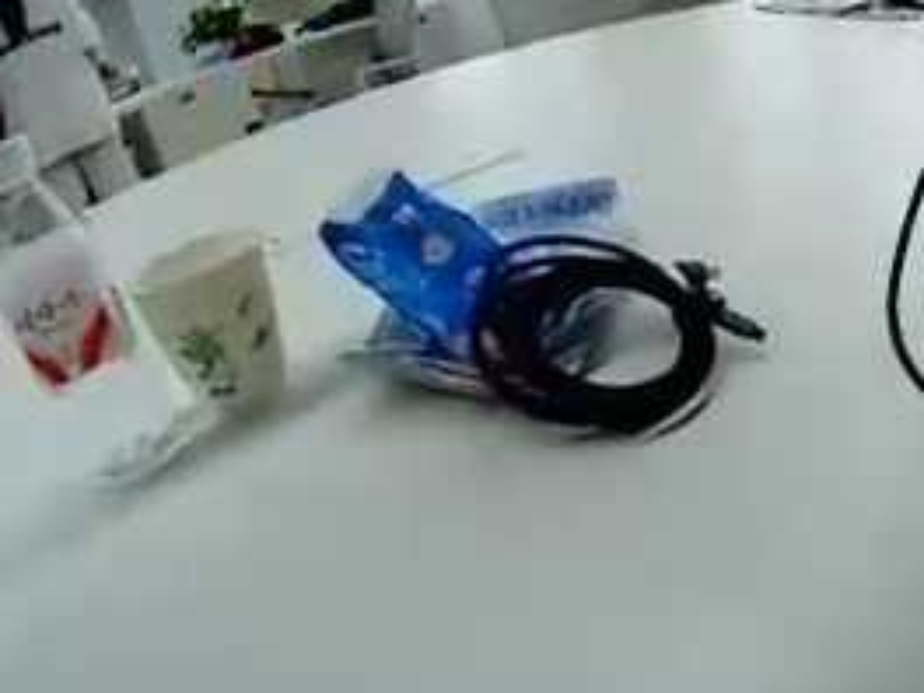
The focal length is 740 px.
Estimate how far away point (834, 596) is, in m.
0.205
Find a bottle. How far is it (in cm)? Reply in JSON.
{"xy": [50, 288], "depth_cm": 28.8}
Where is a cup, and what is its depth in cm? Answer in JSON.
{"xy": [204, 292], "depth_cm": 33.0}
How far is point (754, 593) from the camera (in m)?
0.216
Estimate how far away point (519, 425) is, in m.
0.313
